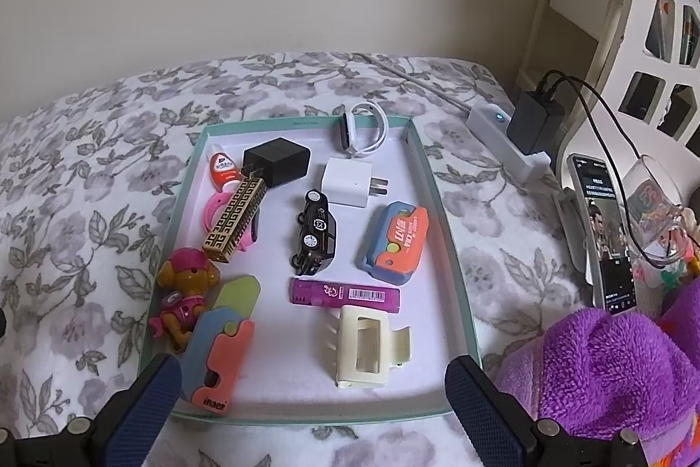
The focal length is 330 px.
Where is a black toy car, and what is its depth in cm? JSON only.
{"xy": [314, 256], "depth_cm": 23.7}
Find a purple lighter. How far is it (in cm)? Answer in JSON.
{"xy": [311, 293], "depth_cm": 24.2}
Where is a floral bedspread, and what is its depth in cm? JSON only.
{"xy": [51, 222], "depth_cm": 32.0}
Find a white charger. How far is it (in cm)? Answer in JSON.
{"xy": [347, 183], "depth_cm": 27.6}
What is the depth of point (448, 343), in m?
0.226
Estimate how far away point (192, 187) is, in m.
0.304
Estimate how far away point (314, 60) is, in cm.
46.4
